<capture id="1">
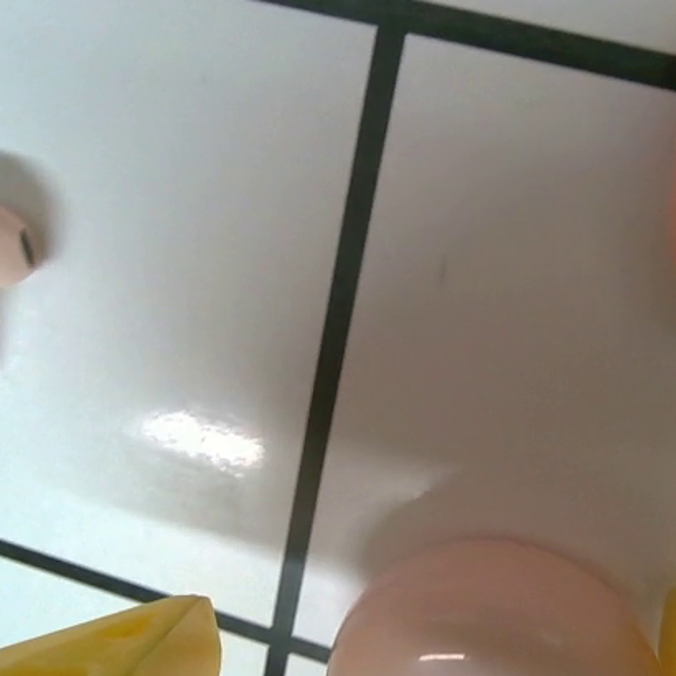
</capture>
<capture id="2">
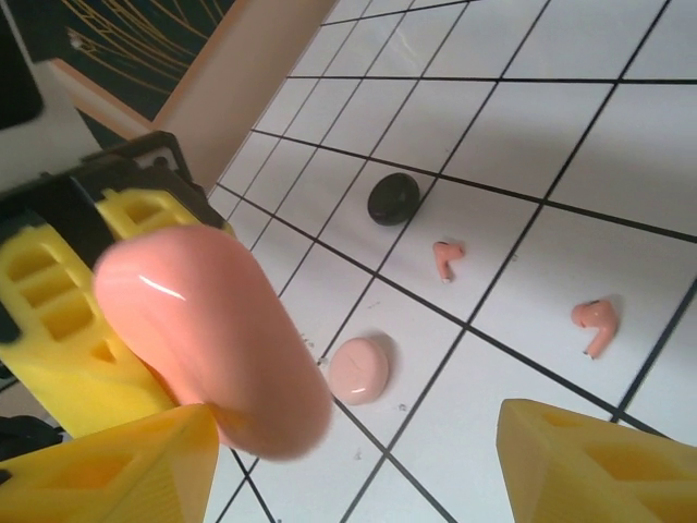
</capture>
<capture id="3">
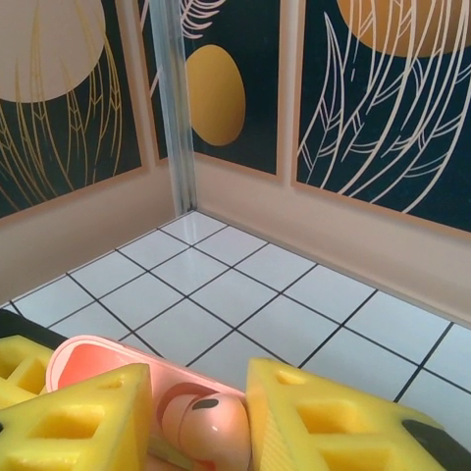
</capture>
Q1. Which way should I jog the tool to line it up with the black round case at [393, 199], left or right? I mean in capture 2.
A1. right

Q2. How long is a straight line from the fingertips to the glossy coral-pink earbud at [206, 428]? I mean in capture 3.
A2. 11 mm

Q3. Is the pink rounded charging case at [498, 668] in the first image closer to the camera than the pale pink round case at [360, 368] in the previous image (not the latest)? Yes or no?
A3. yes

